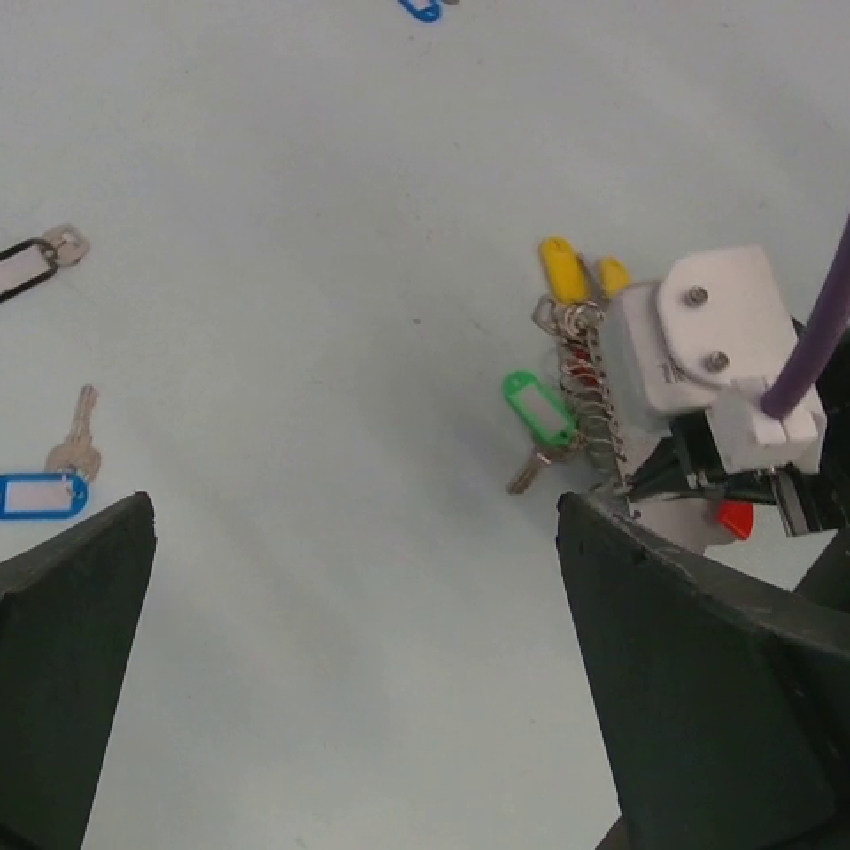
Q: Turn this photo 90° to the right: does the blue-tagged key seen at <13, 494> end up below or above the green tag seen at <533, 399>?
A: above
Q: If you sort the green tag seen at <533, 399> and the blue-tagged key seen at <13, 494> by negative x ascending, which is at index 0, the blue-tagged key seen at <13, 494> or the green tag seen at <533, 399>?
A: the green tag
Q: If a hand at the photo's centre retreats from the silver key seen at <77, 455>, does it go left or right?
A: right
Q: Turning the picture 90 degrees anticlockwise into portrait, which half would hold the silver key seen at <77, 455>, the bottom or top?
A: bottom
